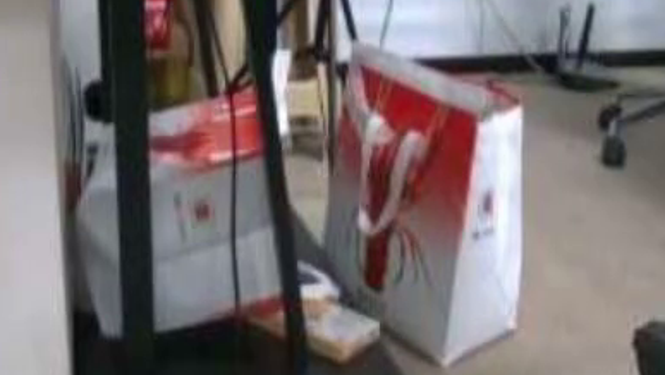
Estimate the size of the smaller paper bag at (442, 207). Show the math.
Physical span: about 31.2 cm
Endpoints: (325, 198), (520, 213)
Apparent span = sqrt((520 - 325)^2 + (213 - 198)^2) = 196 px
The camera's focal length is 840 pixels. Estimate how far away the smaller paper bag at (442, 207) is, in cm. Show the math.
Distance from the camera = focal length * physical span / apparent span = 840 * 31.2 / 196 = 133.7 cm
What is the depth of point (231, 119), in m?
1.183
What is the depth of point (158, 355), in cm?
109.8
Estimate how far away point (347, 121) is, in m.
1.364
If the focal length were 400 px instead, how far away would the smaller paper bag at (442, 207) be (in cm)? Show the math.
Distance from the camera = focal length * physical span / apparent span = 400 * 31.2 / 196 = 63.7 cm
